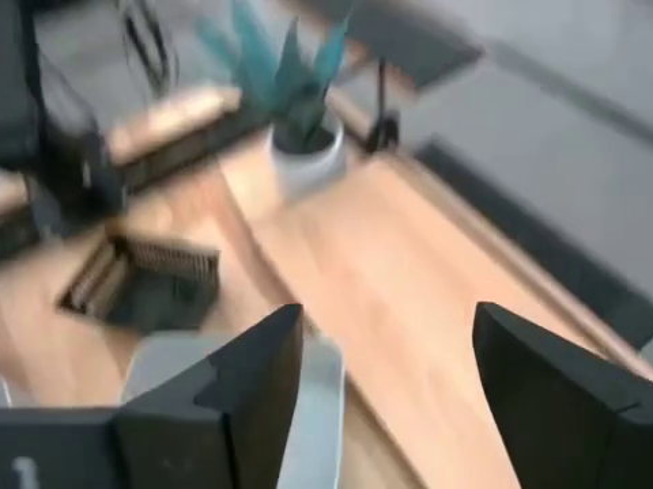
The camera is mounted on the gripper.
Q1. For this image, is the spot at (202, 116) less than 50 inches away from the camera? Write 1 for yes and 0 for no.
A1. 1

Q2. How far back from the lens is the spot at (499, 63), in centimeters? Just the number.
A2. 201.3

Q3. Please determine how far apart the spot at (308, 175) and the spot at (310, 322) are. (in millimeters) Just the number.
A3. 197

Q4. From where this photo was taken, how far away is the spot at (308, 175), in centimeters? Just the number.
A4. 55.8

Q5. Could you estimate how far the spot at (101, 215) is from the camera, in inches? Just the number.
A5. 24.5

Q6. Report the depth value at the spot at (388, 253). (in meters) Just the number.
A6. 0.477

